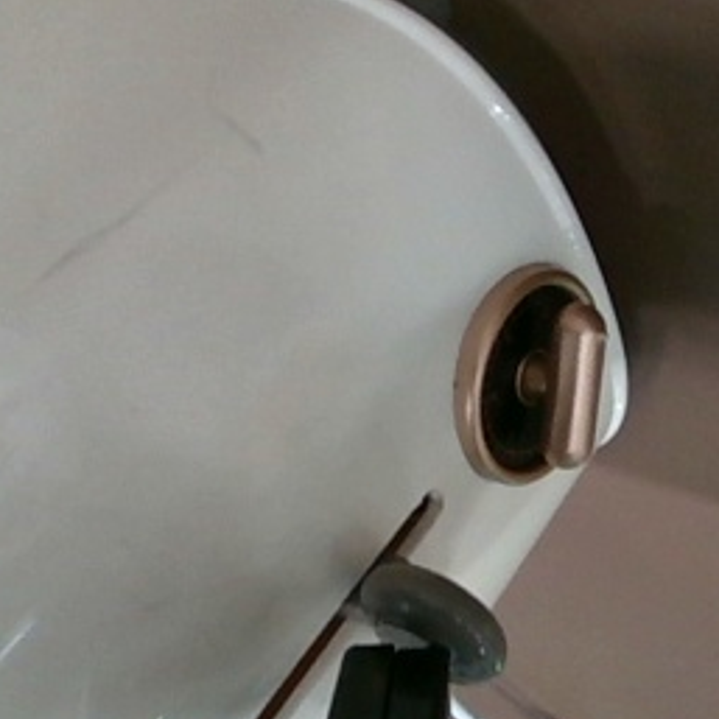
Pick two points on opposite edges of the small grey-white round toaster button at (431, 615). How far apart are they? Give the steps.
Actual size ≈ 2.4 cm
Edges: (372, 573), (502, 666)
Apparent size = √((502 - 372)² + (666 - 573)²) = 160 px
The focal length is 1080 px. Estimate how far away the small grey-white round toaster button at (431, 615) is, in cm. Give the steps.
Distance = focal length × actual size / apparent size = 1080 × 2.4 / 160 = 16.2 cm
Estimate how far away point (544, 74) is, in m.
0.198
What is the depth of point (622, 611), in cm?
36.1
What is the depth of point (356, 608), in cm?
16.7
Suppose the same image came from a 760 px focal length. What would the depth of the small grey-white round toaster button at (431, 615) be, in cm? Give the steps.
Distance = focal length × actual size / apparent size = 760 × 2.4 / 160 = 11.4 cm
